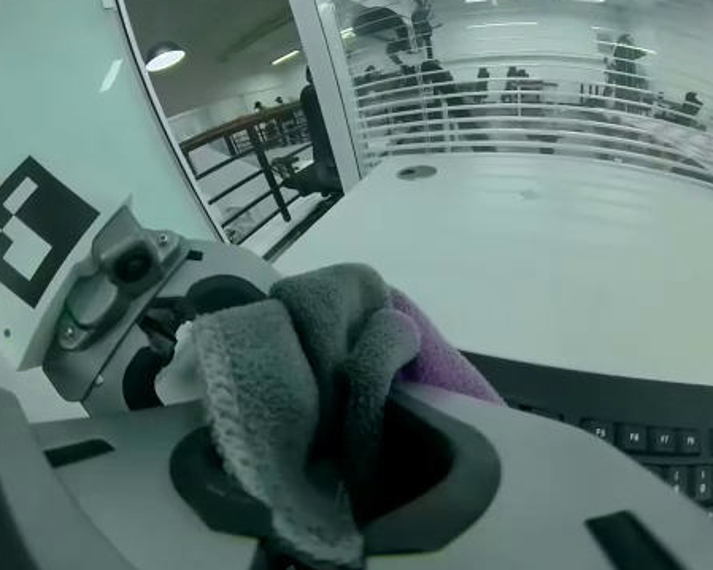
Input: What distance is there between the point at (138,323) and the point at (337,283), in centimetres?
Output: 10.6 cm
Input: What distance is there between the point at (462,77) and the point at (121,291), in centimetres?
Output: 52.2 cm
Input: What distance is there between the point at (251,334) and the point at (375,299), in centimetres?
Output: 5.2 cm
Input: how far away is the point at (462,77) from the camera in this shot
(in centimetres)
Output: 31.1 cm
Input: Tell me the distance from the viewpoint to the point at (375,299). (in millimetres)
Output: 102 mm
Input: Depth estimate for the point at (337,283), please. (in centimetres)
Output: 9.7 cm
